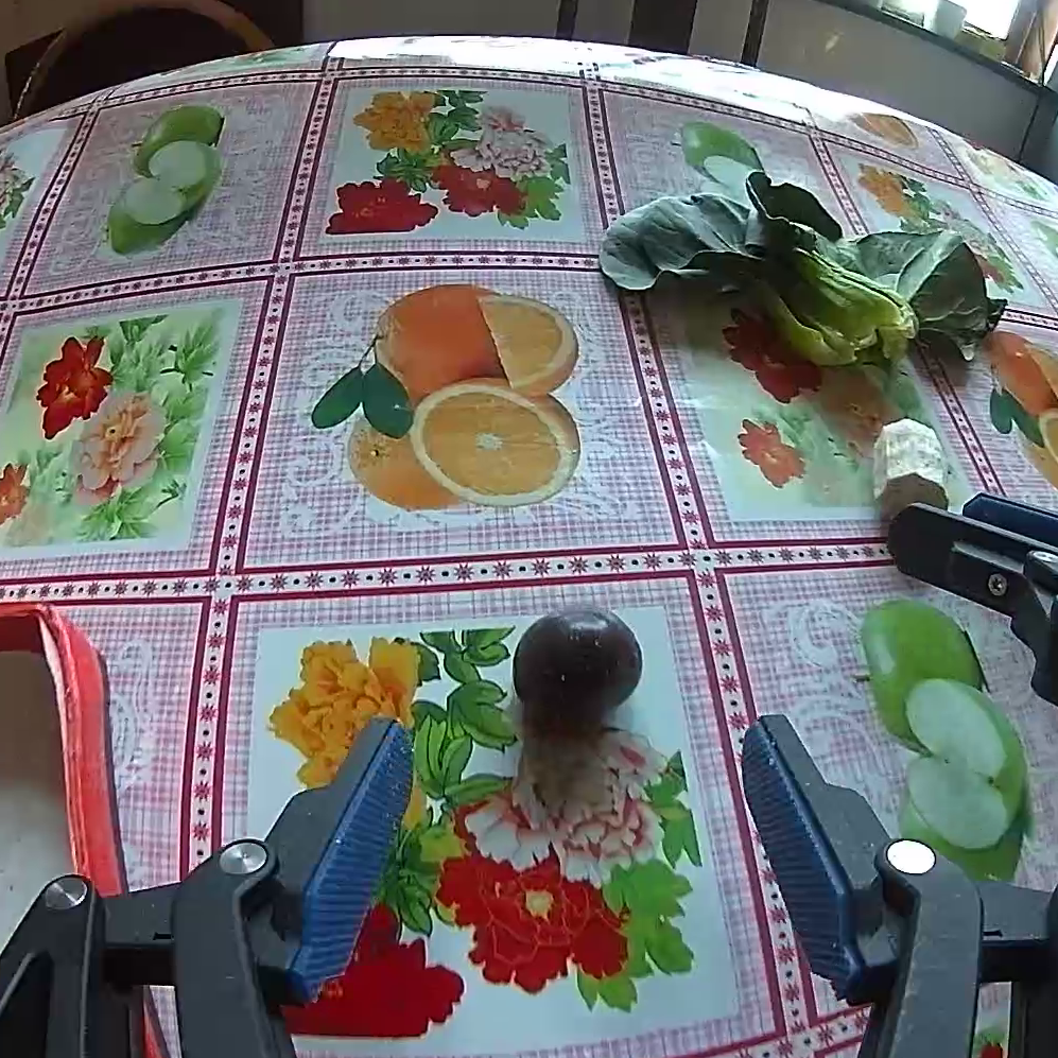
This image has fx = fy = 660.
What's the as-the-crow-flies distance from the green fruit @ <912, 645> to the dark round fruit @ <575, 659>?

10.1 centimeters

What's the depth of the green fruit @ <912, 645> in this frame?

16.4 centimeters

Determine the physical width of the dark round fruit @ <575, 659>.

2.6 centimeters

